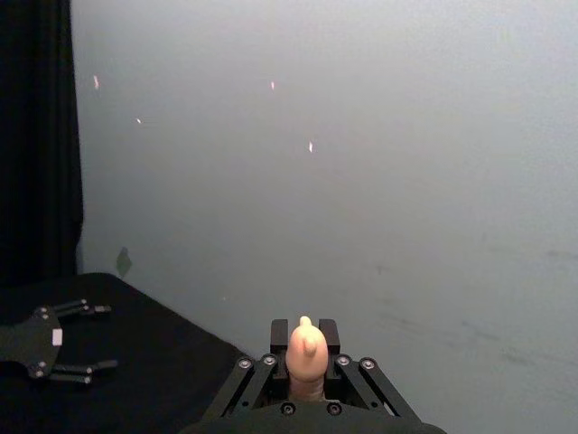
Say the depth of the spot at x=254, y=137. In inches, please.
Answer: About 21.9 inches.
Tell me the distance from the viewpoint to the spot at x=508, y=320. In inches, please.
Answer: About 14.8 inches.
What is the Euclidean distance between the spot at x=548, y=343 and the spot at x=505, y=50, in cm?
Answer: About 29.9 centimetres.
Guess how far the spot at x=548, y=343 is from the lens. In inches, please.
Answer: About 14.1 inches.
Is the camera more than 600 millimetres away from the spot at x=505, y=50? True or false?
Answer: False.
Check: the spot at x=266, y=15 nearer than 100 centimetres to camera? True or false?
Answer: True.
